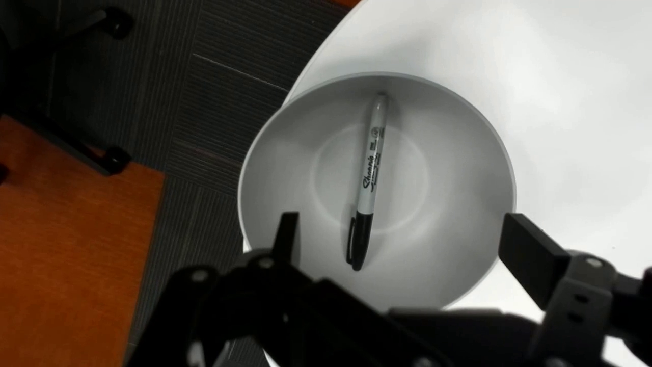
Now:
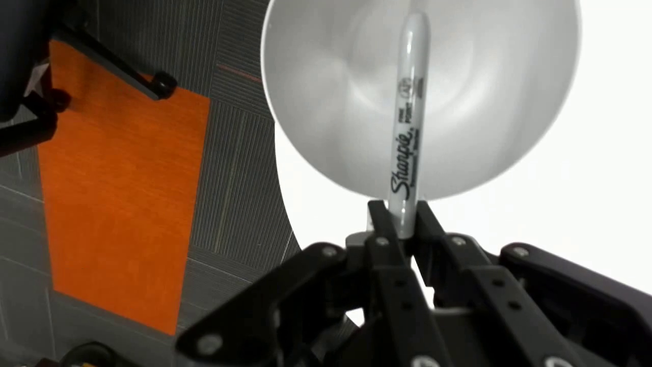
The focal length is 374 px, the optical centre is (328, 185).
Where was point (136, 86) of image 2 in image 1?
[86, 162]
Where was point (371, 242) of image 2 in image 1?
on the gripper
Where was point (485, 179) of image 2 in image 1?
[448, 303]
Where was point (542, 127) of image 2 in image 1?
[494, 258]
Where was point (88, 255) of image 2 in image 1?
[7, 343]
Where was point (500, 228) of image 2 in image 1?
hidden
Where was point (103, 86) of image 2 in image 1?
[47, 160]
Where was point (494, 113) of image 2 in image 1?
[451, 236]
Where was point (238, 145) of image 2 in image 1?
[192, 220]
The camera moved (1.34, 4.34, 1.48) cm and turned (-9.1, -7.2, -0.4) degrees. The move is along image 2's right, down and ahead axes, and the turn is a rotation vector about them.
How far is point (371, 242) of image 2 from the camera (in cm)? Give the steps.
Same point in image 1: it moves with the camera, so can't triangulate
Depth by eye: about 12.7 cm
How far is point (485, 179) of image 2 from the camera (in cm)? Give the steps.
Same point in image 1: (448, 303)
Lens distortion: small
Corrected for the turn = (448, 303) rotated by (9.1, 7.2, 0.4) degrees = (496, 245)
Disparity in y = 245 - 179 = 66 px
Pixels from centre = 245 - 185 = 60 px
Depth = (focal length * move down - pixels from centre * move ahead) / disparity = (374 * 4.34 - 60 * 1.48) / 66 = (1623.16 - 88.8) / 66 = 1534.36 / 66 = 23.2 cm
